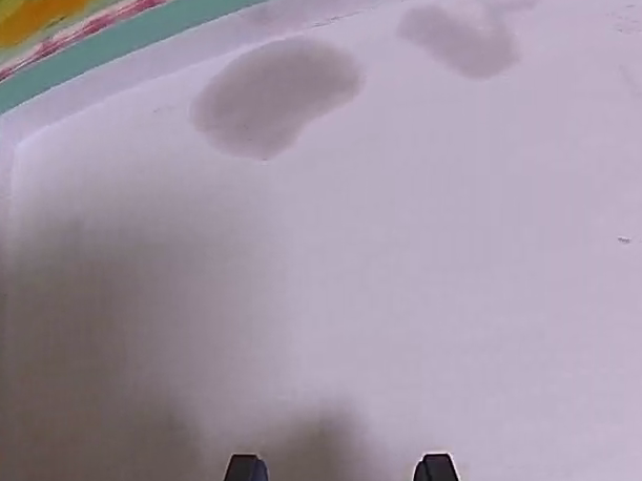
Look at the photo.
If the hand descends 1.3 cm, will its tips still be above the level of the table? Yes
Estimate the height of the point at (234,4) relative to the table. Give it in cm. 1.7 cm
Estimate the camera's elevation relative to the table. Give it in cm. 16.3 cm
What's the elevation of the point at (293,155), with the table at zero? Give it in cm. 0.0 cm
